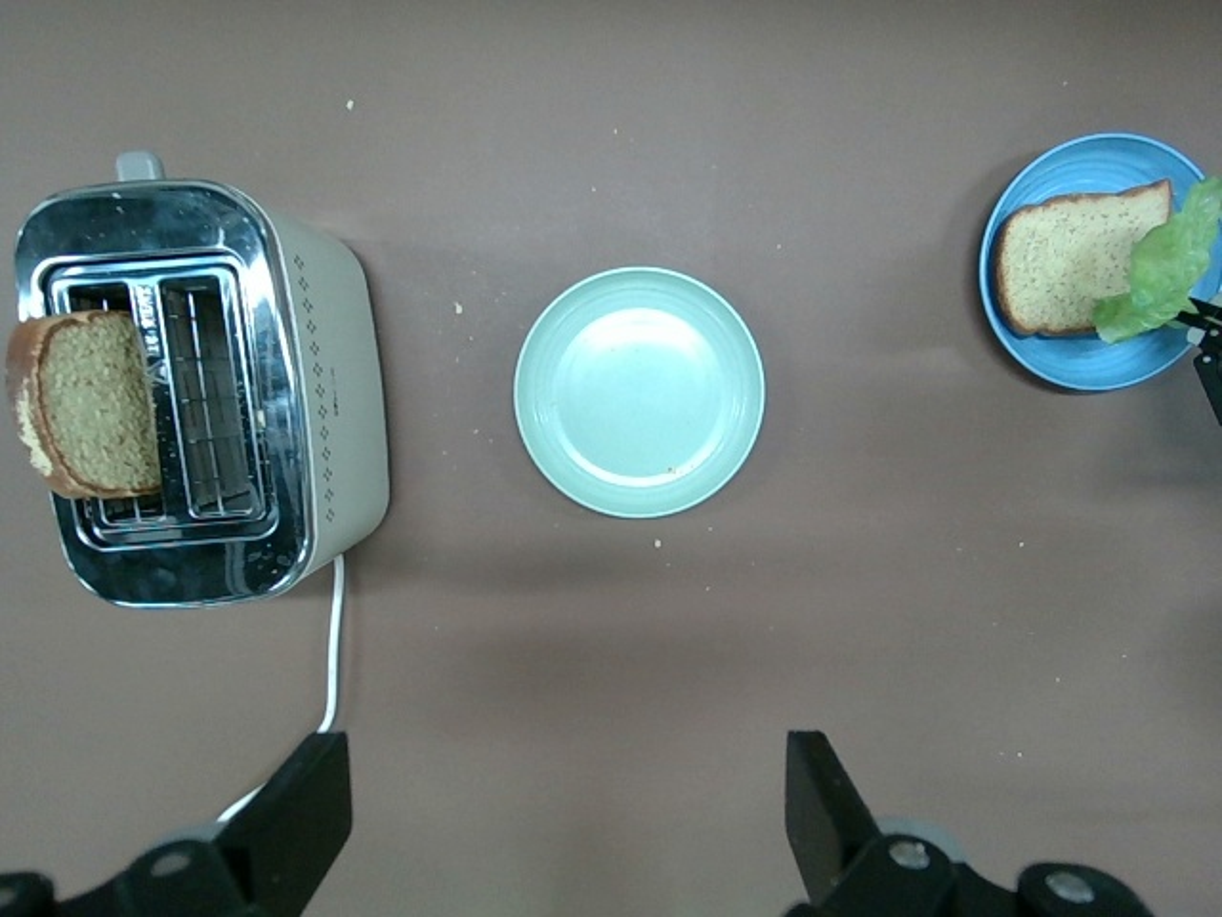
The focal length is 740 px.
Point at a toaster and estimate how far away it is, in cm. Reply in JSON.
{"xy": [249, 304], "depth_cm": 41.9}
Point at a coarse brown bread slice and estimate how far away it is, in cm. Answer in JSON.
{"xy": [1062, 247], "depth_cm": 57.4}
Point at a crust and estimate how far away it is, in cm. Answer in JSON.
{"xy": [31, 335], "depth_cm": 38.1}
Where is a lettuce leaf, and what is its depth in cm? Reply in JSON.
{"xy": [1169, 262], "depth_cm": 50.9}
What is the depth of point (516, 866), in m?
0.662
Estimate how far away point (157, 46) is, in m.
0.569
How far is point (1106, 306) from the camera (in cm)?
56.3
